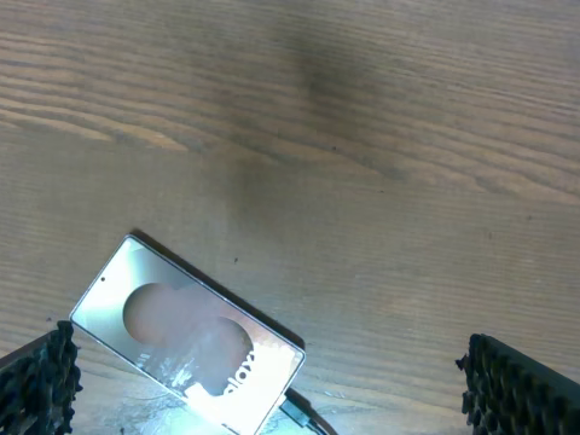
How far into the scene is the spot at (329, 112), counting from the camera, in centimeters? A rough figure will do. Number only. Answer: 33
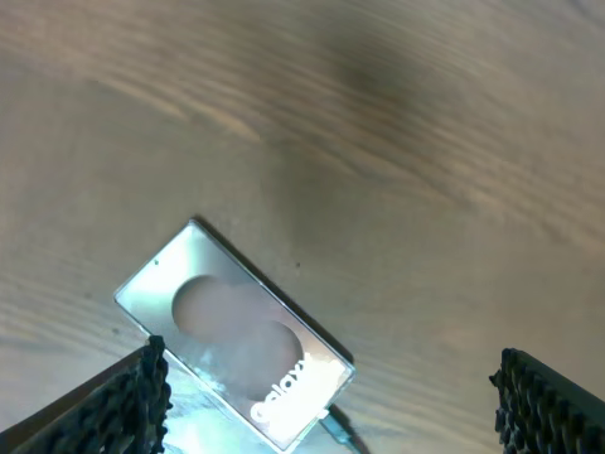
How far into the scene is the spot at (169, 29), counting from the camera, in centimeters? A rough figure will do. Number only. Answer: 33
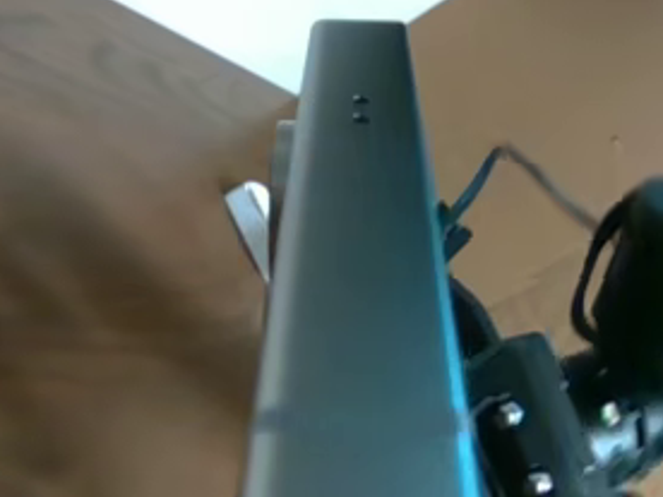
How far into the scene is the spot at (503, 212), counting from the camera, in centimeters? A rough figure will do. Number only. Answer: 108
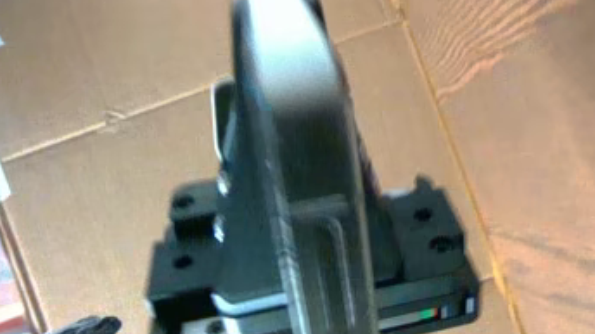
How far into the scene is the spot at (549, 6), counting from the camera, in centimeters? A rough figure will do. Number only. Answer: 36
